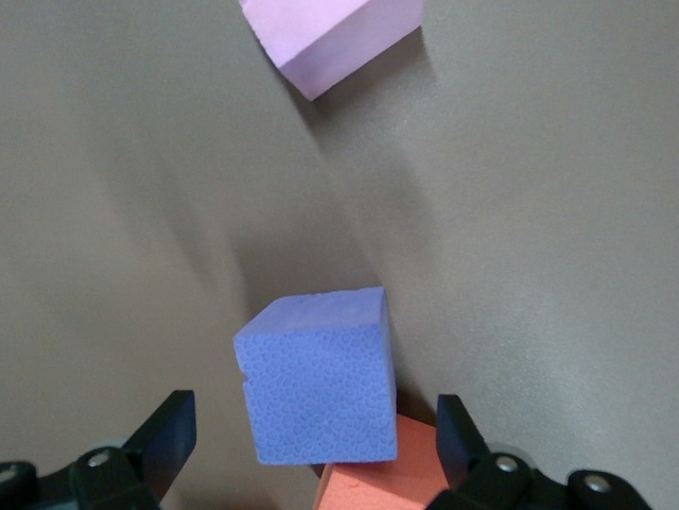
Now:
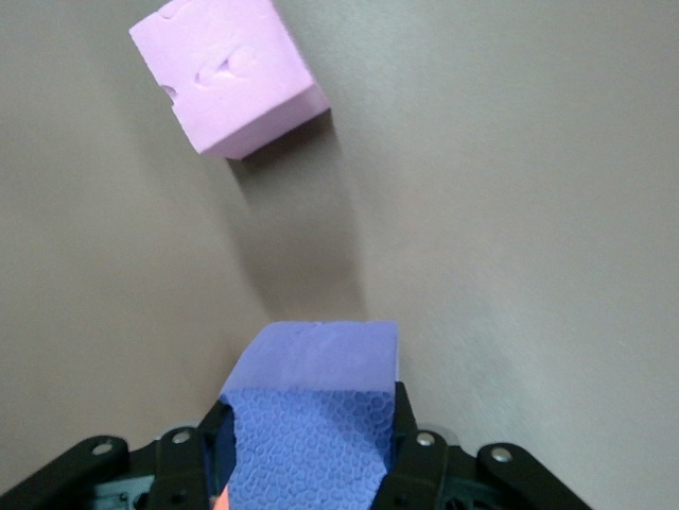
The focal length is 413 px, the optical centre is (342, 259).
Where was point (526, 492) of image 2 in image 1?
on the gripper
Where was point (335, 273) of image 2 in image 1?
[432, 235]
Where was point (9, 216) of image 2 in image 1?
[42, 193]
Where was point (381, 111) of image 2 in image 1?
[485, 26]
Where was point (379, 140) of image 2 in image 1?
[483, 63]
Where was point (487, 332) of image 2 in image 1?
[627, 297]
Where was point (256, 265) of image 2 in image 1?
[333, 231]
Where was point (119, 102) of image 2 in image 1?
[164, 46]
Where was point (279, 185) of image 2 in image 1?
[359, 130]
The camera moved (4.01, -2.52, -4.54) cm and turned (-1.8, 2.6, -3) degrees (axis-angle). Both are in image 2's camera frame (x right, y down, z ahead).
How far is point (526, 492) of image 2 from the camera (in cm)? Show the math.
Same point in image 1: it moves with the camera, so can't triangulate
Depth by eye ≈ 9.3 cm
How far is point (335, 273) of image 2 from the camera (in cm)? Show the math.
Same point in image 1: (432, 235)
Lens distortion: small
With the camera's turn undone = (432, 235) rotated by (1.8, -2.6, 3) degrees = (414, 226)
Parallax in x = 414 - 335 = 79 px
Pixels from centre = 414 - 342 = 72 px
Depth = (focal length × move right - pixels from centre × move ahead) / parallax = (413 × 4.01 - 72 × (-4.54)) / 79 = (1656.13 - (-326.88)) / 79 = 1983.01 / 79 = 25.1 cm
